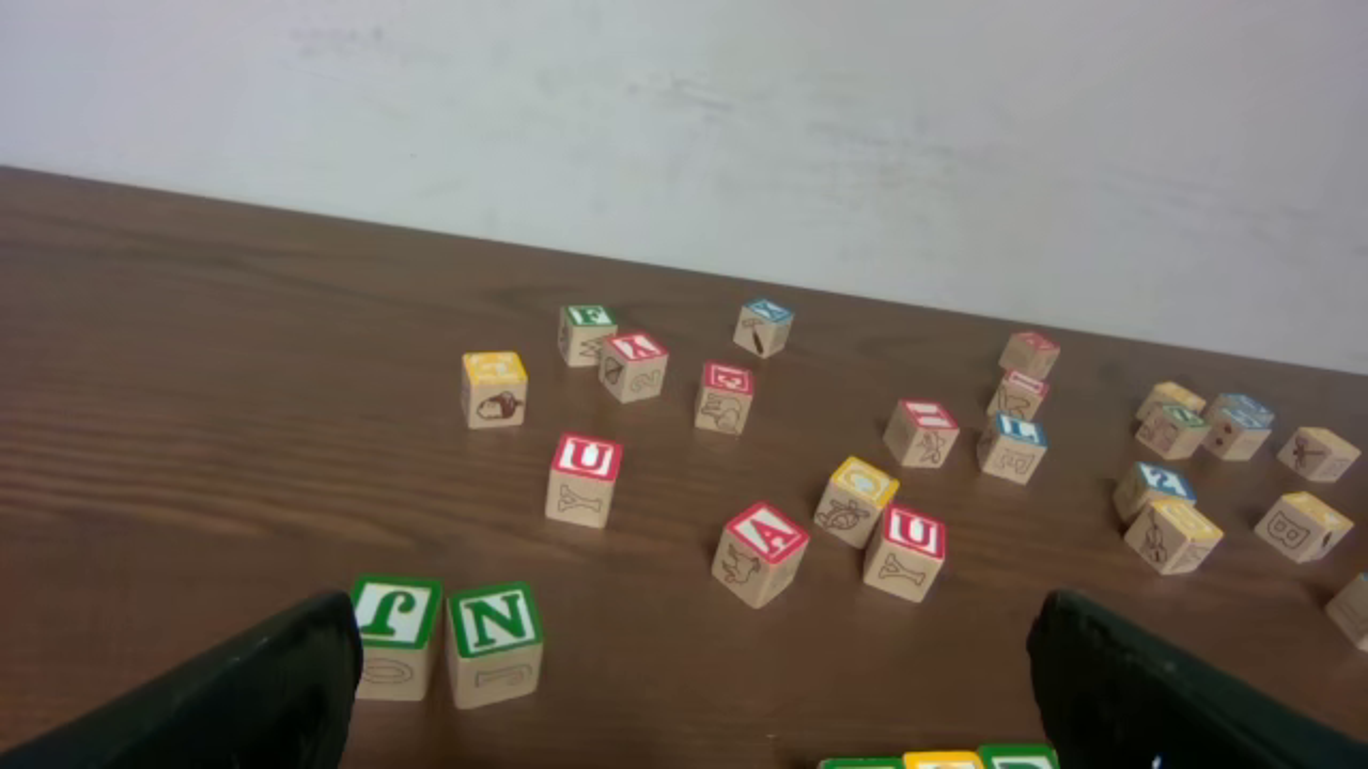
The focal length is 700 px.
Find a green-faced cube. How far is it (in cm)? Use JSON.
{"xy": [396, 601], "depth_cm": 24.4}
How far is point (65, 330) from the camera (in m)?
0.38
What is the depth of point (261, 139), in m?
0.53
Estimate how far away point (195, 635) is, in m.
0.25
